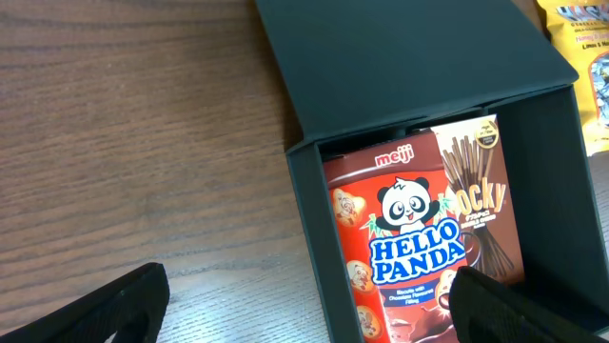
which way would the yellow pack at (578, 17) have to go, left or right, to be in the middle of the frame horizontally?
left

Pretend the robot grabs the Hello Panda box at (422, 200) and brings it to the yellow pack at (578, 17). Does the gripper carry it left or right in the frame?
right

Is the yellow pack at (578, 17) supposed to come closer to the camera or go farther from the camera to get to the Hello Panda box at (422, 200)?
closer

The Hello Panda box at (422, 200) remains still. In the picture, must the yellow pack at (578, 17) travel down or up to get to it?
down

